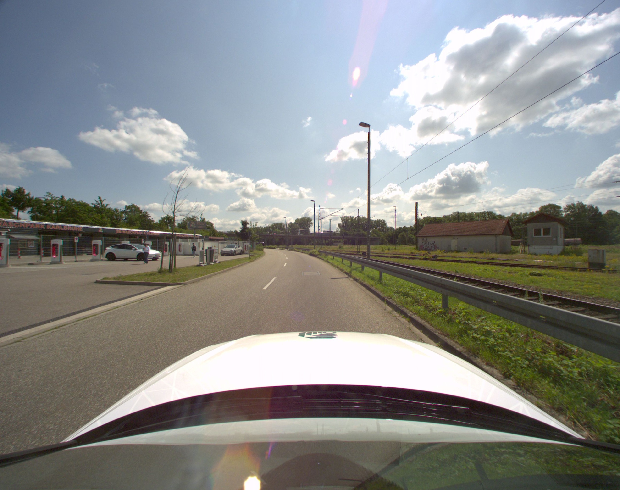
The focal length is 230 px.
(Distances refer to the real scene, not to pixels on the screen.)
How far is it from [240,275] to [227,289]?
4.06 meters

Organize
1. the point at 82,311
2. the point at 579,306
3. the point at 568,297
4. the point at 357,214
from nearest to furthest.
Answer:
1. the point at 82,311
2. the point at 579,306
3. the point at 568,297
4. the point at 357,214

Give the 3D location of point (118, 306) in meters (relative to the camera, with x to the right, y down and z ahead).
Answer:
(-5.20, 1.65, 6.16)

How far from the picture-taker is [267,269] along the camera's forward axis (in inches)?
611

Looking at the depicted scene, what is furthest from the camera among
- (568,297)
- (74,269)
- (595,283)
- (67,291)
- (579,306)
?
(74,269)

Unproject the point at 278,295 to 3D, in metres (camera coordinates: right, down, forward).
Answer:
(-1.12, 1.56, 7.12)

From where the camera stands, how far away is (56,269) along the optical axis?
1437 centimetres

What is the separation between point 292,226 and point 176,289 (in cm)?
5854

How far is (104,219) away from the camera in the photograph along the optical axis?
218 feet

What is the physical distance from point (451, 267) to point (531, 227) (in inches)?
1206

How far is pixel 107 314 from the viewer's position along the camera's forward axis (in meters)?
5.56

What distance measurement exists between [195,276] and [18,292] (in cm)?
536

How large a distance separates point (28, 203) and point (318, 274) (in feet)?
300

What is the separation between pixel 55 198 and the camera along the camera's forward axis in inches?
2463

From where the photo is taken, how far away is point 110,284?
30.3ft

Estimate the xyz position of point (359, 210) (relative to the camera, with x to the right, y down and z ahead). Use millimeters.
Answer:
(8861, -6380, 45708)

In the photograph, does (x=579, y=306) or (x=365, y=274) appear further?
(x=365, y=274)

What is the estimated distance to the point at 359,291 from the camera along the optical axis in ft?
24.3

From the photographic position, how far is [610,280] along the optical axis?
9452 mm

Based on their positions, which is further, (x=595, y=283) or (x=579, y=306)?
(x=595, y=283)

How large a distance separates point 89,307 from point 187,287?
312 cm

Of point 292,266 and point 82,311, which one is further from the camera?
point 292,266

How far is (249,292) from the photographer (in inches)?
305
